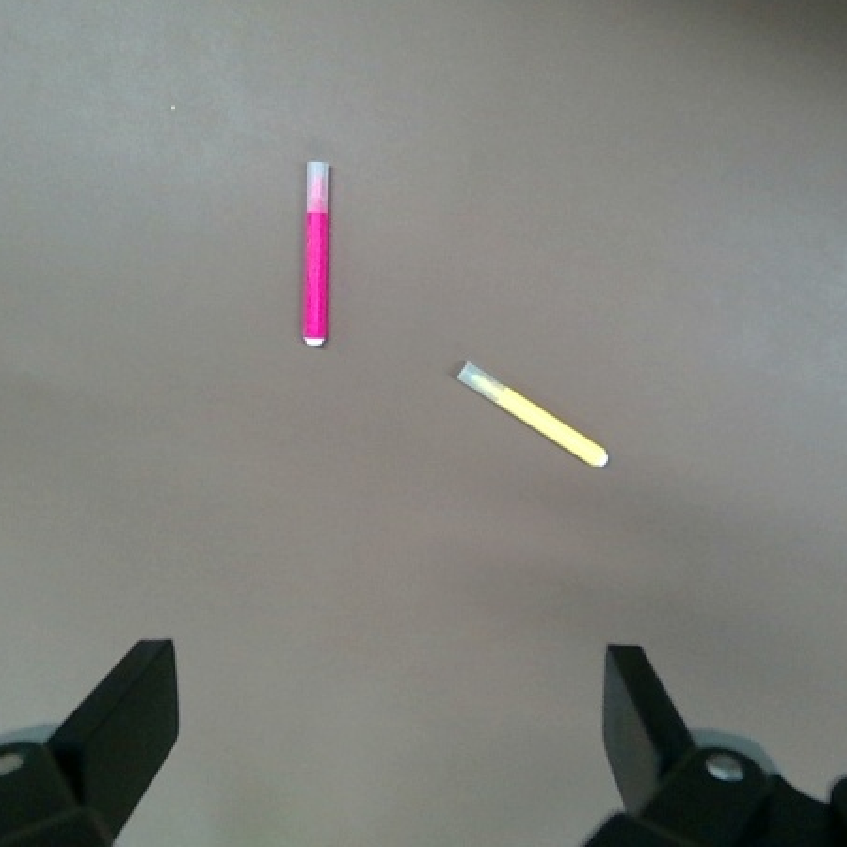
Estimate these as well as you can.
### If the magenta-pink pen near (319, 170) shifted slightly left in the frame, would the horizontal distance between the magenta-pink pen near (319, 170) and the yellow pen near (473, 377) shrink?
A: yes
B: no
B

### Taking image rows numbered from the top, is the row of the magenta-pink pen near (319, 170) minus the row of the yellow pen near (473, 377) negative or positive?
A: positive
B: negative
B

